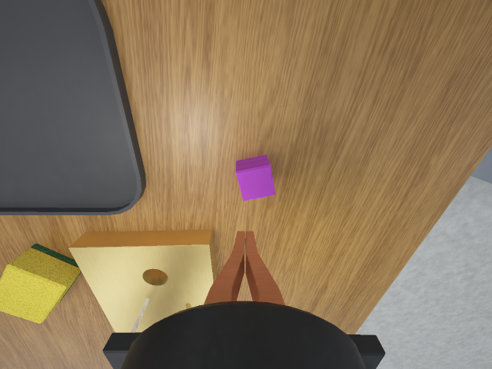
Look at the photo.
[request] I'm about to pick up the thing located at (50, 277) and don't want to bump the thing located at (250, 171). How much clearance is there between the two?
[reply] about 246 mm
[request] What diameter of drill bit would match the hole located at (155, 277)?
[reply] about 31 mm
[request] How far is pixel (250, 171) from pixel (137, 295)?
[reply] about 232 mm
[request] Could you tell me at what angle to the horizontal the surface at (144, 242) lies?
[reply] about 88°
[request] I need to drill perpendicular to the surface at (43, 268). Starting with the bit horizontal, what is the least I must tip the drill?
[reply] about 0°
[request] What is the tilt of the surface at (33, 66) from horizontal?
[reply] about 0°
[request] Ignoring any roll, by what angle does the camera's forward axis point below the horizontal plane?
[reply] about 63°
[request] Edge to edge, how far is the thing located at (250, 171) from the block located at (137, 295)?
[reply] about 72 mm
